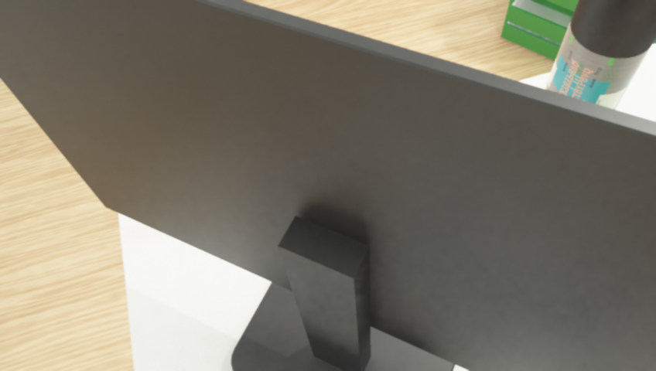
Of the surface at (418, 69) and the surface at (222, 162), the camera is farther from the surface at (222, 162).
The surface at (222, 162) and the surface at (41, 209) sit about 1.671 meters from each other.
Measured from the camera, the surface at (555, 49) is 1.936 meters away.
The vector from the surface at (453, 355) to the surface at (103, 212) has a length of 1.545 meters.
The distance separating the surface at (555, 49) and the surface at (418, 69) is roughly 1.917 meters.
From where the picture was taken, the surface at (41, 209) is about 1.811 meters away.
Taking the surface at (159, 218) as the reference, the surface at (103, 212) is farther away by 1.246 meters.
From where the picture was taken, the surface at (453, 355) is about 0.478 meters away.
